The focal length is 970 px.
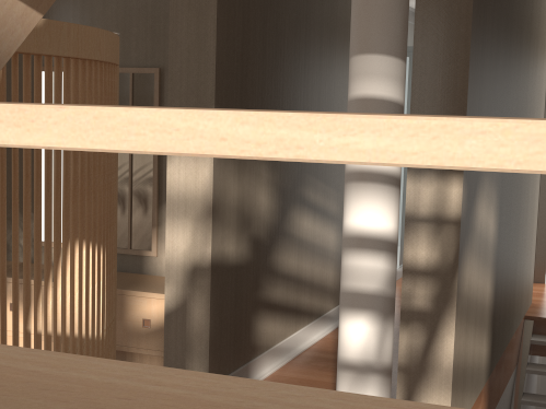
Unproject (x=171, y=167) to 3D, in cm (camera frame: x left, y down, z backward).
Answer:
(50, -18, -478)

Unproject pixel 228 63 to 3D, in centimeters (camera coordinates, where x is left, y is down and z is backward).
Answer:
(22, -69, -479)

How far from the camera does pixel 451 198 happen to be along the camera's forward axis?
4312 millimetres

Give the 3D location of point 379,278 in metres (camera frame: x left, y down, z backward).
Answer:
(-0.38, 0.26, -3.44)

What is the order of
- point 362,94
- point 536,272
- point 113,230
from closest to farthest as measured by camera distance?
point 113,230 → point 362,94 → point 536,272

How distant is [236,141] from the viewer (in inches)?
24.0

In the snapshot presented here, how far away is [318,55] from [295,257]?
50.5 inches

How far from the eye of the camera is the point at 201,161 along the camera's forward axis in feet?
15.5

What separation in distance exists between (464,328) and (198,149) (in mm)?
4153

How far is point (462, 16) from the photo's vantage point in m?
4.23

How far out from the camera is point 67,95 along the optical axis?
1457mm

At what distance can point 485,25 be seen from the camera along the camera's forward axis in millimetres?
4574

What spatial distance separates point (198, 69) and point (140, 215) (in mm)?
1621

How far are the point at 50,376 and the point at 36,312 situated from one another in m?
0.84

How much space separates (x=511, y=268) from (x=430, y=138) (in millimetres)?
5939

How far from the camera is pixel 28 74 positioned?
1.36 m

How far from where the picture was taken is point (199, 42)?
15.3 feet

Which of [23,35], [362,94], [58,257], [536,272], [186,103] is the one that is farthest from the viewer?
[536,272]

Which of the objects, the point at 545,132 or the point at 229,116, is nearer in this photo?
the point at 545,132

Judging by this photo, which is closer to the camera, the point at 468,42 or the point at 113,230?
the point at 113,230

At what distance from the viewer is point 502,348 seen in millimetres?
6157

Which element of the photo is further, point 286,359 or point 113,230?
point 286,359

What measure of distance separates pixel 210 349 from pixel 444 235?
131 cm
